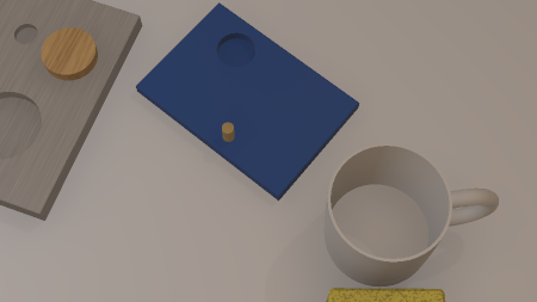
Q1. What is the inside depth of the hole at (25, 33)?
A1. Approximately 5 millimetres

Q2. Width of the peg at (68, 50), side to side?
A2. Approximately 36 millimetres

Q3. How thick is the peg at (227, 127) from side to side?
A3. Approximately 8 millimetres

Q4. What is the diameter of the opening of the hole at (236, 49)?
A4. Approximately 27 millimetres

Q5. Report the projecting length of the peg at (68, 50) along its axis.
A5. Approximately 8 millimetres

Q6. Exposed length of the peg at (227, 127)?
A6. Approximately 14 millimetres

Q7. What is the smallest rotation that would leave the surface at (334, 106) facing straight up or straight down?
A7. Approximately 0°

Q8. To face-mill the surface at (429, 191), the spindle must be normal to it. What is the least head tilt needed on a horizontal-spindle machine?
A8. Approximately 1°

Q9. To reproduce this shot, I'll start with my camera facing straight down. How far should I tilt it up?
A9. Approximately 23°

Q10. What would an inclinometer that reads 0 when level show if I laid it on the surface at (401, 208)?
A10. Approximately 0°

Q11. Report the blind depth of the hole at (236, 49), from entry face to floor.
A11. Approximately 7 millimetres

